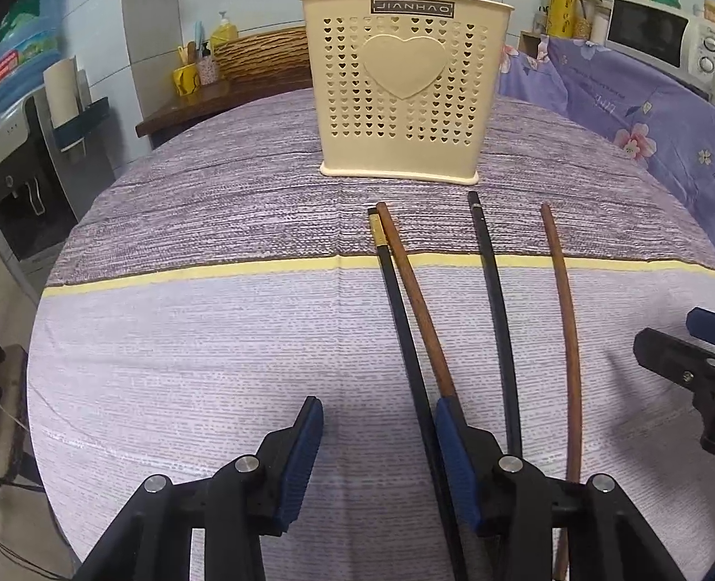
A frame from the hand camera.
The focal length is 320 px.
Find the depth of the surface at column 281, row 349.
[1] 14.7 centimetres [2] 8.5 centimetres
[1] 14.7 centimetres

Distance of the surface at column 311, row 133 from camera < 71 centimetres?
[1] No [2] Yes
[2] Yes

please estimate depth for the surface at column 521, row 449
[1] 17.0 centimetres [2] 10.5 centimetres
[2] 10.5 centimetres

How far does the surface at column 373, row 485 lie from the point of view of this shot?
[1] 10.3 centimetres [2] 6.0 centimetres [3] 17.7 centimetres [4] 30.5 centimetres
[1] 10.3 centimetres

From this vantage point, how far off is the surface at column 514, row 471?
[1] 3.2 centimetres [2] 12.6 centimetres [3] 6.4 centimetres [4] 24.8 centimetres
[3] 6.4 centimetres

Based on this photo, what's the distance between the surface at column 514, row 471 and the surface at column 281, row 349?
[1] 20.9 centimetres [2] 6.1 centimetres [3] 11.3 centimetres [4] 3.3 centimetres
[3] 11.3 centimetres

